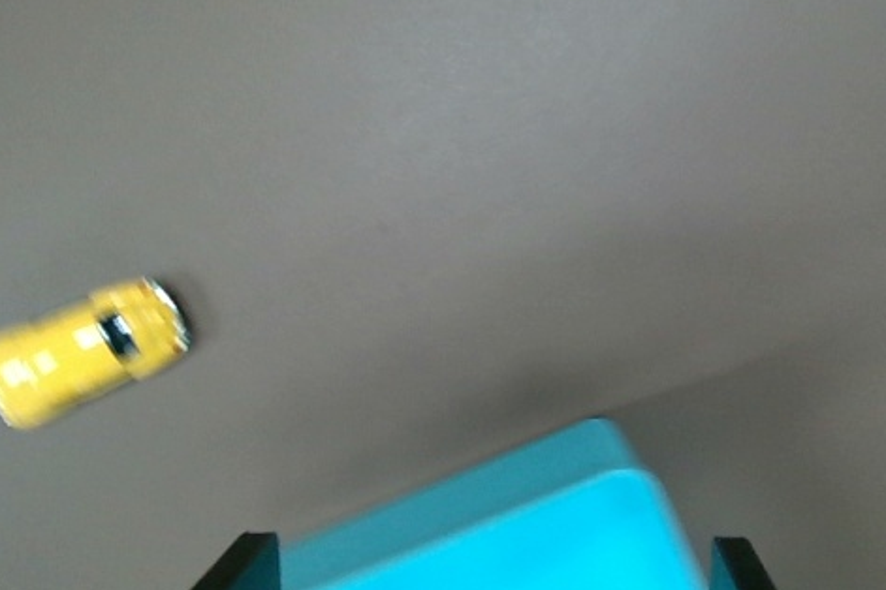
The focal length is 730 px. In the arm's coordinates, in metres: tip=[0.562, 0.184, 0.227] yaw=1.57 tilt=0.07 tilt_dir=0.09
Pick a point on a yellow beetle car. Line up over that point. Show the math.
Yellow beetle car: at (63, 359)
Going straight down, the gripper lands at: (522, 327)
Gap right in the picture ≈ -0.232 m
Gap up in the picture ≈ -0.006 m
Picture right, in the arm's axes = (cos(yaw), sin(yaw)) = (cos(1.57), sin(1.57)) = (0.001, 1.000)
Picture up, in the arm's axes = (-sin(yaw), cos(yaw)) = (-1.000, 0.001)
Move = gap right × picture right + gap up × picture up = -0.232 × (0.001, 1.000) + (-0.006) × (-1.000, 0.001) = (0.006, -0.232) m
New position = tip + move = (0.562, 0.184) + (0.006, -0.232) = (0.568, -0.048) m
Length of the move = √(0.006² + (-0.232)²) = 0.232 m
Lined up before moving (within 0.02 m)? 0.232 ≥ 0.02, so no
